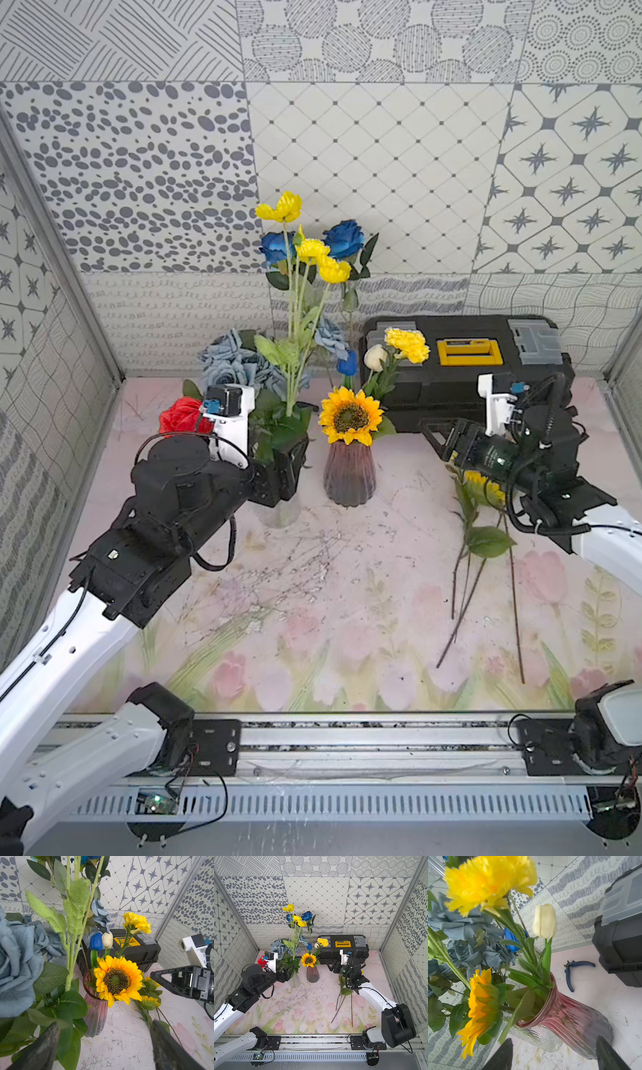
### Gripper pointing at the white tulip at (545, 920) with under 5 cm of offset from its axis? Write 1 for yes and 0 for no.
0

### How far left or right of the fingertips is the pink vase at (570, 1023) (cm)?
3.0 cm right

